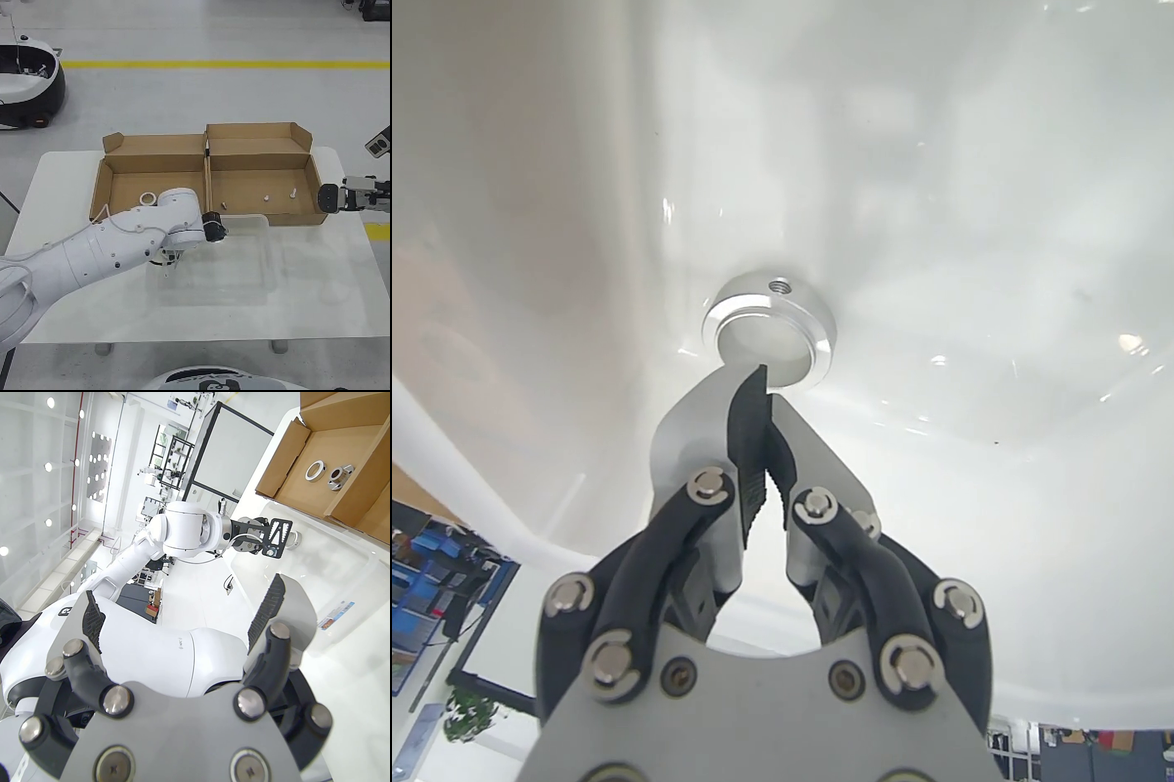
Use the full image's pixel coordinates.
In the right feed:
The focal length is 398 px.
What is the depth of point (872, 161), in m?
0.10
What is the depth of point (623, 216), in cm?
13.6
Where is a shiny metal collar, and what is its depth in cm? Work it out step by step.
Position in the image: (770, 327)
Edge pixels: (715, 297), (831, 355)
Size in the image = √((831 - 715)² + (355 - 297)²) = 130 px
Real size ≈ 4.6 cm
Depth = focal length × real size / size in the image = 398 × 4.6 / 130 = 14.1 cm
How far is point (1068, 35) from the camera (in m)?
0.07
